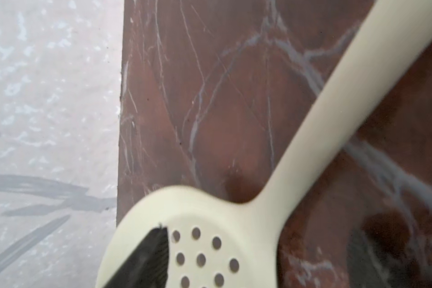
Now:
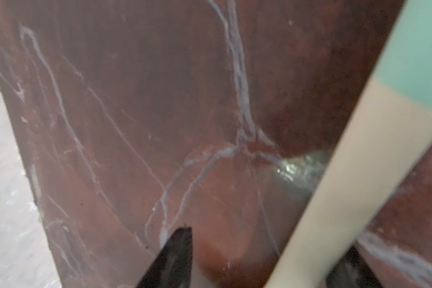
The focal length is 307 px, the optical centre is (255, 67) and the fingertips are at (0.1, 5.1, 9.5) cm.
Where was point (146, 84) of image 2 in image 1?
out of view
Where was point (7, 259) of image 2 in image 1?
[90, 143]
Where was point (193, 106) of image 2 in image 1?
out of view
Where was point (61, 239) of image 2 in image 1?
[128, 135]
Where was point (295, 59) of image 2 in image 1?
out of view
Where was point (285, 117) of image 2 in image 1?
[298, 1]
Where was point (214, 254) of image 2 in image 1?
[224, 151]
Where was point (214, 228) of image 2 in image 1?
[230, 122]
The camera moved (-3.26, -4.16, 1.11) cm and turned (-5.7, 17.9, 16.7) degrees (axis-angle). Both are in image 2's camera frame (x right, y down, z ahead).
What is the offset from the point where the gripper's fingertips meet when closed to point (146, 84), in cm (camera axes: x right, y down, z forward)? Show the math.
Match in image 1: out of view, so can't triangulate
Depth ≈ 10.9 cm
Right of the camera = (x - centre x) * depth / focal length = (146 - 255) * 10.9 / 307 = -3.9 cm
Down from the camera = (y - centre y) * depth / focal length = (84 - 67) * 10.9 / 307 = 0.6 cm
Offset = (right, down, depth) - fingertips = (-3.9, 0.6, 10.9) - (0.1, 5.1, 9.5) = (-4.0, -4.5, 1.4) cm
Between the fingers? no
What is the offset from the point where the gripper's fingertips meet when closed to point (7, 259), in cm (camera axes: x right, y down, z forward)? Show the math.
Match in image 1: (90, 143)
Lens distortion: small, but non-square pixels can throw off triangulation
Depth ≈ 24.4 cm
Right of the camera ≈ -19.8 cm
Down from the camera ≈ 14.3 cm
Offset = (right, down, depth) - fingertips = (-19.8, 14.3, 24.4) - (0.1, 5.1, 9.5) = (-19.9, 9.2, 14.9) cm
Between the fingers? no
